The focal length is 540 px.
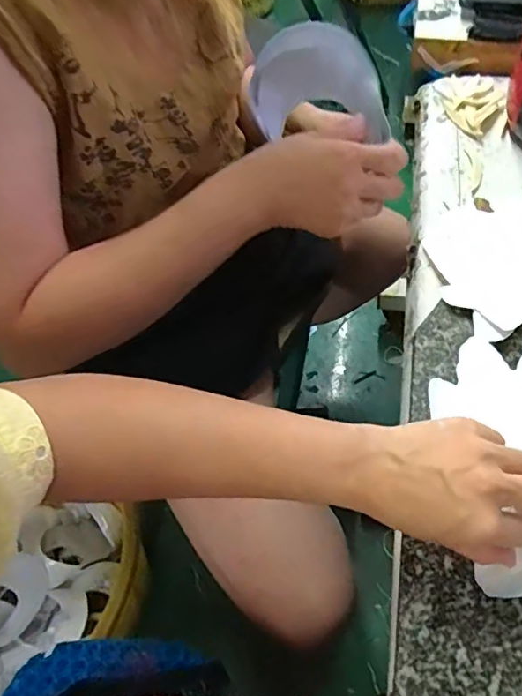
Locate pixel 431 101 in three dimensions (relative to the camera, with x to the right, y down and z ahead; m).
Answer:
(0.222, -0.318, 0.660)

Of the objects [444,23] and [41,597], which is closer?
[444,23]

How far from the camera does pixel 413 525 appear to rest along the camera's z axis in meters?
0.28

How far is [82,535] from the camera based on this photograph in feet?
3.75

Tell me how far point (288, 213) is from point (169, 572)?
0.94 m

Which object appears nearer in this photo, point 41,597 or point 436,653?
point 436,653

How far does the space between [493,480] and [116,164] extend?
0.41 m

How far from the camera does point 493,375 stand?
38.5cm

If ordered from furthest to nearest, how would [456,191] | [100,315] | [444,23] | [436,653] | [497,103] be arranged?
[444,23]
[497,103]
[456,191]
[100,315]
[436,653]

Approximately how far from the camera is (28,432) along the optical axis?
0.941 feet

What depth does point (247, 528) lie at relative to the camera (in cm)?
57.9

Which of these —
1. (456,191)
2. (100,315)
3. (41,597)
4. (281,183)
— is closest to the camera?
(281,183)

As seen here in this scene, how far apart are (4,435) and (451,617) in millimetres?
266

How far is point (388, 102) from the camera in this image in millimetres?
2048

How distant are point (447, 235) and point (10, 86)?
1.245ft

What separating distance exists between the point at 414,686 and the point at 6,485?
241 mm

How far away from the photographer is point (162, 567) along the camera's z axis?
1168 mm

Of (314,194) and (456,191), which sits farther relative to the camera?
(456,191)

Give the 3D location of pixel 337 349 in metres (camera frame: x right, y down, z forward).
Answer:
(0.214, 0.004, 1.430)

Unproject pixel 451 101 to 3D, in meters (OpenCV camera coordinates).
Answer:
(0.240, -0.308, 0.639)

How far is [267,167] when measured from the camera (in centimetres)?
42.1

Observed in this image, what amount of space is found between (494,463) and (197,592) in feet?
3.21

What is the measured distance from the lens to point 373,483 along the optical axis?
28.1cm
